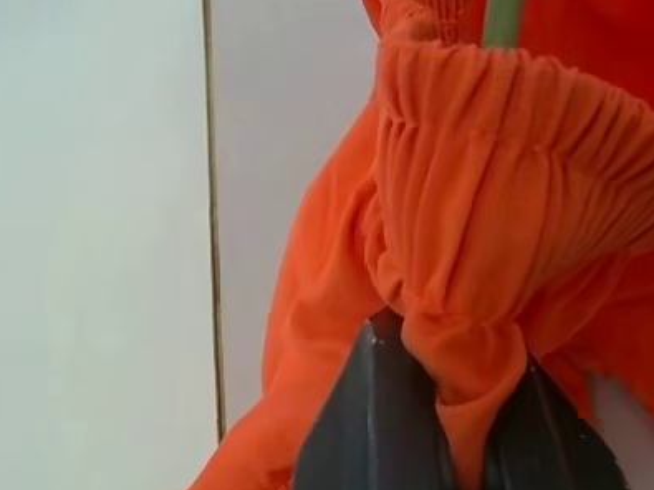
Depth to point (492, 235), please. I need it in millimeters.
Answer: about 63 mm
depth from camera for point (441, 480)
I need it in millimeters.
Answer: about 59 mm
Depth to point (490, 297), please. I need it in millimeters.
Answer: about 66 mm
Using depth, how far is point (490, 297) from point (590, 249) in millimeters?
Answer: about 12 mm
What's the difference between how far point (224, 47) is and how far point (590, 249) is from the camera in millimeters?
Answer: about 348 mm
